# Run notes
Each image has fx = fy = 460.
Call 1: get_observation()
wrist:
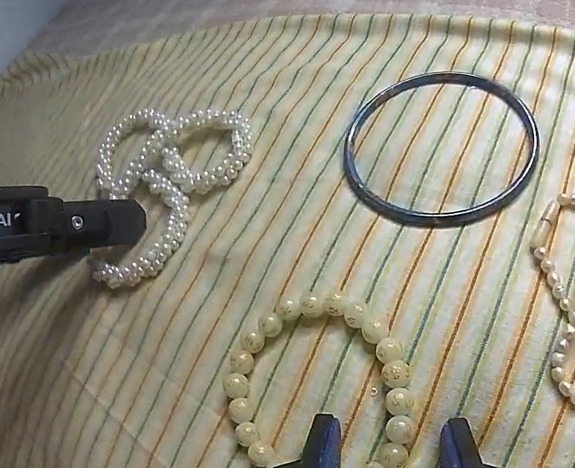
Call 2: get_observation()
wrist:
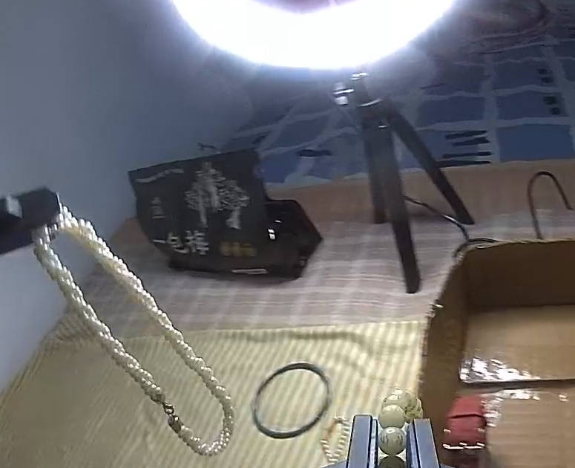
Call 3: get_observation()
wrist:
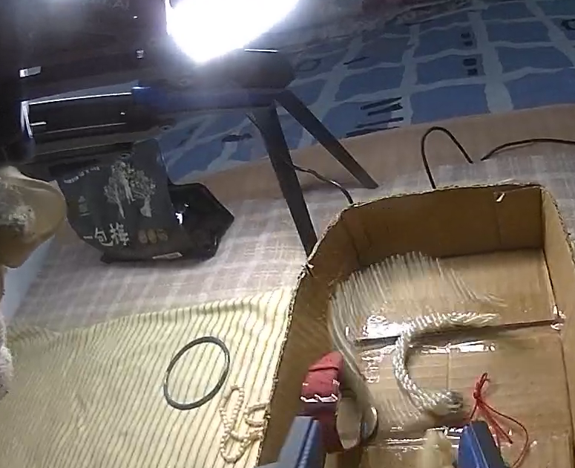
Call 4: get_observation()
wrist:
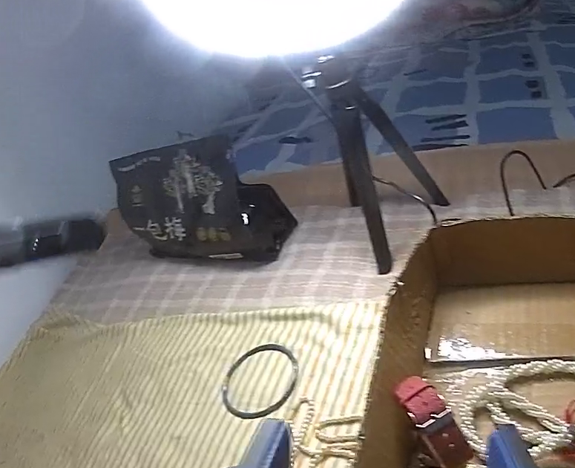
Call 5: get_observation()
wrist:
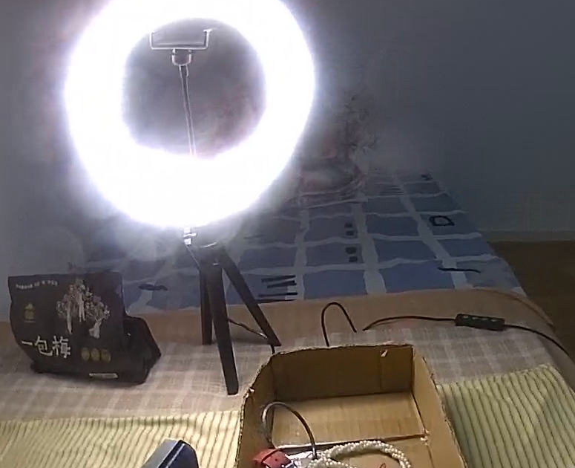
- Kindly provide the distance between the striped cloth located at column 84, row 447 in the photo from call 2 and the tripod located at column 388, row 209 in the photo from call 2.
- 39.8 cm
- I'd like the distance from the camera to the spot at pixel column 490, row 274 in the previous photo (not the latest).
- 33.9 cm
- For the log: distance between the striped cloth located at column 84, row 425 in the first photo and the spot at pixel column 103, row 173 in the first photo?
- 12.2 cm
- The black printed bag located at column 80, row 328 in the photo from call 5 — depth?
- 57.0 cm
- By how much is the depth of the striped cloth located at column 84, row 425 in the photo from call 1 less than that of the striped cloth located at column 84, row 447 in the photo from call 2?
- 26.3 cm
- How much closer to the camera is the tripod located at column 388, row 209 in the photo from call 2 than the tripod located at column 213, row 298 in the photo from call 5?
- 13.0 cm
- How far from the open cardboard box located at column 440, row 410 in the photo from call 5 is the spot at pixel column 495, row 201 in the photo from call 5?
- 159.2 cm
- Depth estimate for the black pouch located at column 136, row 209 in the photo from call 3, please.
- 51.8 cm
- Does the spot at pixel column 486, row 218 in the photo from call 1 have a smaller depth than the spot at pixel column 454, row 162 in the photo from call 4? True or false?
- true
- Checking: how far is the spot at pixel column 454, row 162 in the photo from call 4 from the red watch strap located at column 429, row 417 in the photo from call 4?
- 37.5 cm
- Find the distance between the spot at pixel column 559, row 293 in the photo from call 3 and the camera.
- 26.4 cm
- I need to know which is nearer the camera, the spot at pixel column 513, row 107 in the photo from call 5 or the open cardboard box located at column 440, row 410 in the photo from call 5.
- the open cardboard box located at column 440, row 410 in the photo from call 5
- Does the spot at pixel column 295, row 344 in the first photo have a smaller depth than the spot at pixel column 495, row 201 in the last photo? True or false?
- true
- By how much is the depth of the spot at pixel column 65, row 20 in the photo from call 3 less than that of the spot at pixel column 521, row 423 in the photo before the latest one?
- 13.2 cm
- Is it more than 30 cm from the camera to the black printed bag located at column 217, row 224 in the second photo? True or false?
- true
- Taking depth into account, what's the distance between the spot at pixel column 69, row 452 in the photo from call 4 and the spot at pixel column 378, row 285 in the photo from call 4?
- 36.3 cm
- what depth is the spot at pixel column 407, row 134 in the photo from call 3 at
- 54.7 cm
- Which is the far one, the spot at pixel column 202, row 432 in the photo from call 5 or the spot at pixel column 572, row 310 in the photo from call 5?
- the spot at pixel column 572, row 310 in the photo from call 5
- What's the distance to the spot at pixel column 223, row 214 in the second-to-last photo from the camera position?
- 49.1 cm
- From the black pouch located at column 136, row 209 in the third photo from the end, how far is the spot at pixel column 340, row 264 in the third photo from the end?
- 27.8 cm
